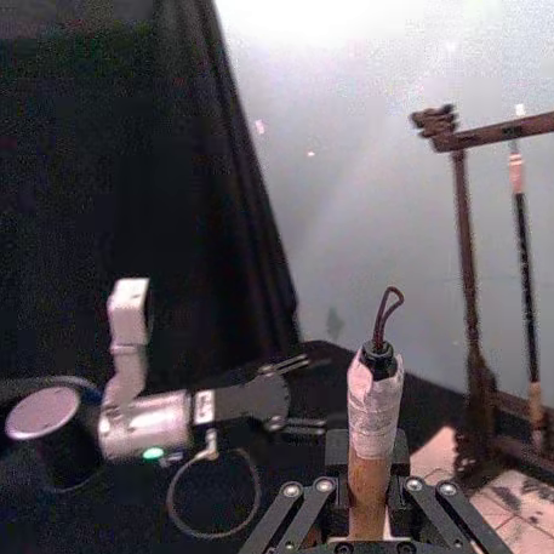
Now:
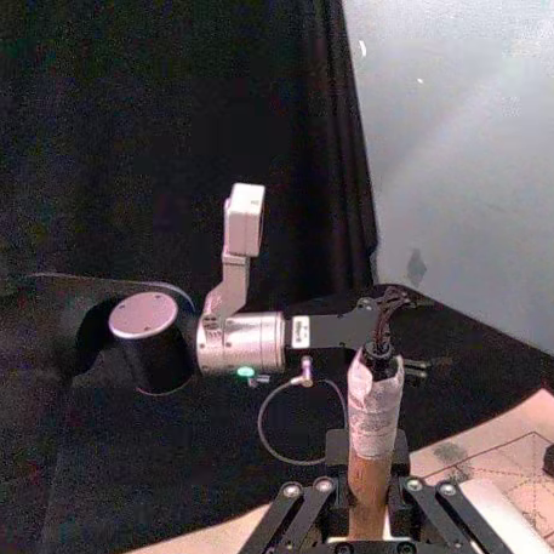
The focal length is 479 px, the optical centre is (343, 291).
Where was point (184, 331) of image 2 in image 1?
[88, 422]
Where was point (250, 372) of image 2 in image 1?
[158, 453]
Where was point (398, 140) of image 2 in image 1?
[300, 207]
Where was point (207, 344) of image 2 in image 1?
[111, 432]
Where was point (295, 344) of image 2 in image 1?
[198, 420]
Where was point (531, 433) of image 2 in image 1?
[437, 469]
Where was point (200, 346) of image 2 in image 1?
[104, 434]
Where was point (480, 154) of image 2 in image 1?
[370, 216]
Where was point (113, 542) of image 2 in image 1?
out of view
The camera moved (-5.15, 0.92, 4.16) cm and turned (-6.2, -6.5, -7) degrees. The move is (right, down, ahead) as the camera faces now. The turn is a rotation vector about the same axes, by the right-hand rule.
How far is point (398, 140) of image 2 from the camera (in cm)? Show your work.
In image 1: (300, 207)
Lens distortion: small
Without the rotation = (300, 207) rotated by (6.2, 6.5, 7) degrees = (368, 151)
Disparity in x = 368 - 398 = -30 px
Pixels from centre = 368 - 343 = 25 px
Depth = (focal length * move right - pixels from centre * move ahead) / disparity = (479 * (-5.15) - 25 * 4.16) / (-30) = (-2466.85 - 104) / (-30) = -2570.85 / (-30) = 85.7 cm
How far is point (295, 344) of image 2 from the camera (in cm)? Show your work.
In image 1: (198, 420)
Lens distortion: small
Without the rotation = (198, 420) rotated by (6.2, 6.5, 7) degrees = (247, 349)
Disparity in x = 247 - 295 = -48 px
Pixels from centre = 247 - 343 = -96 px
Depth = (focal length * move right - pixels from centre * move ahead) / disparity = (479 * (-5.15) - (-96) * 4.16) / (-48) = (-2466.85 - (-399.36)) / (-48) = -2067.49 / (-48) = 43.1 cm
